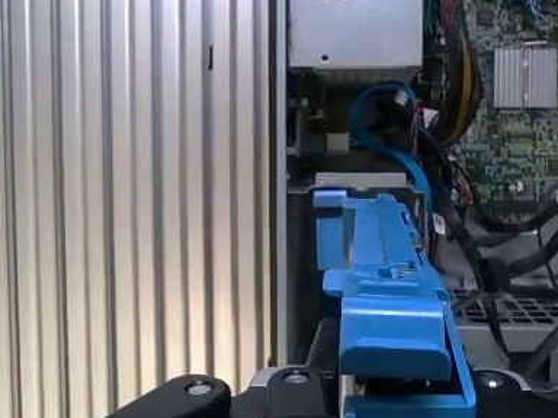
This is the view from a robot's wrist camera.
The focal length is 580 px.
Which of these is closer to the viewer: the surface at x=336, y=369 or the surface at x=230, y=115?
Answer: the surface at x=336, y=369
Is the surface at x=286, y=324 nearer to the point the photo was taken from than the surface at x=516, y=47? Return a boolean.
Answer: true
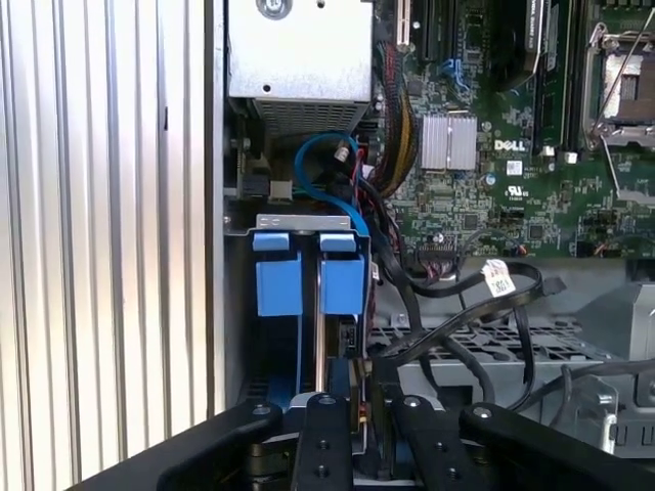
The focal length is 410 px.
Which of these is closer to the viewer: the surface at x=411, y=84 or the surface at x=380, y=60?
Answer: the surface at x=380, y=60
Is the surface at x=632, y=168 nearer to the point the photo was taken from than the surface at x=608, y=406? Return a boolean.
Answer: false
